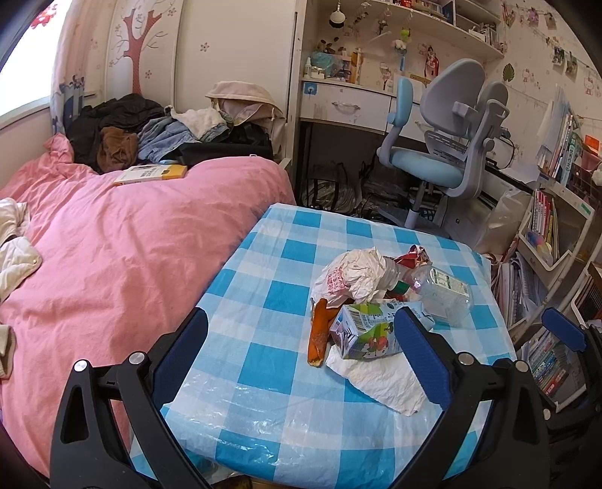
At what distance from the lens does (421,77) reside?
107.8cm

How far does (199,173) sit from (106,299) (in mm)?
436

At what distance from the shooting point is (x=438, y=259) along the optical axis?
41.6 cm

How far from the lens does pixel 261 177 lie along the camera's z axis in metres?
0.577

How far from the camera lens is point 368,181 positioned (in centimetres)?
138.1

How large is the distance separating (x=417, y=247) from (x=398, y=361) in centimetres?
17.1

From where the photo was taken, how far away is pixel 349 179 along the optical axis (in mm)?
1447

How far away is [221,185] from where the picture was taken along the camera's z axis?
0.488 metres

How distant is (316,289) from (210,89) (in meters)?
1.072

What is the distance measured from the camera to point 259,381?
0.678 ft

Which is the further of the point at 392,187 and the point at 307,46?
the point at 392,187

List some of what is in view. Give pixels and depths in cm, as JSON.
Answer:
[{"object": "pink duvet", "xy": [124, 241], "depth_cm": 29.1}]

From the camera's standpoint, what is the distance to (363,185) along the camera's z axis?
1382 mm

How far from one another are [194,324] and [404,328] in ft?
0.318

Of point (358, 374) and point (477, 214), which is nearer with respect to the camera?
point (358, 374)

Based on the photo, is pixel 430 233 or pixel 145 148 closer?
pixel 145 148

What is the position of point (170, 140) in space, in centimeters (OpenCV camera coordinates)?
(-47.3, -38.3, 69.1)

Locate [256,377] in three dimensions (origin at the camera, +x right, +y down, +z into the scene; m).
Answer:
(-0.045, 0.138, 0.209)
